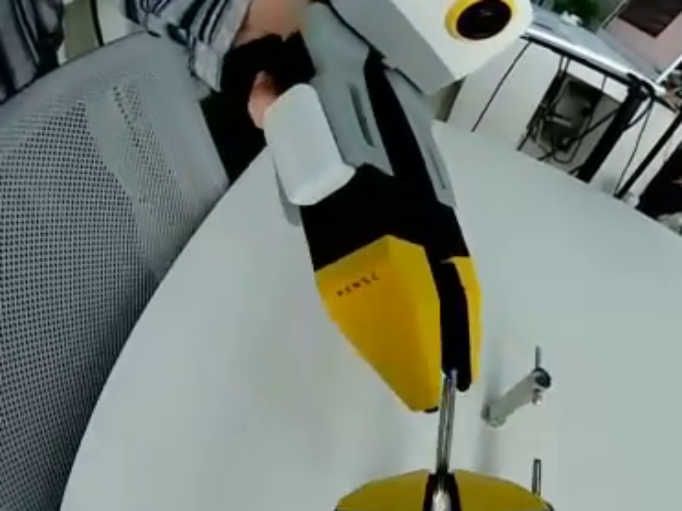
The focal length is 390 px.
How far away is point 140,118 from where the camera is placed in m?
0.26

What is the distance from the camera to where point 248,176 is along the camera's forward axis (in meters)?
0.36

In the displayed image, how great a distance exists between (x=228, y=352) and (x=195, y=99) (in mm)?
216

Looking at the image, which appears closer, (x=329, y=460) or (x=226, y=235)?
(x=329, y=460)

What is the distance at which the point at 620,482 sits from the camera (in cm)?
19.7

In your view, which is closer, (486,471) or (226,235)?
(486,471)

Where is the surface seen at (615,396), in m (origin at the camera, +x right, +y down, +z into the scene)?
(0.225, 0.115, 0.249)

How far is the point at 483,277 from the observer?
314 millimetres

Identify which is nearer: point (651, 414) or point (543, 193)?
point (651, 414)

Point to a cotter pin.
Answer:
(442, 425)

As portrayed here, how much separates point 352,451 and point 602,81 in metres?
2.03

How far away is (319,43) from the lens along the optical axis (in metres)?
0.11

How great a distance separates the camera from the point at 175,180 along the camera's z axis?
0.30 m

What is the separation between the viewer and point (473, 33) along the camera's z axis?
0.13 metres

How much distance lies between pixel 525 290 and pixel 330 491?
0.23 m

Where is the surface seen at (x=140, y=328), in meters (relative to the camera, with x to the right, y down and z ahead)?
(-0.141, 0.045, 0.240)

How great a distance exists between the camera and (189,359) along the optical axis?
0.23 meters

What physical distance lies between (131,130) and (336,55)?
21.6cm
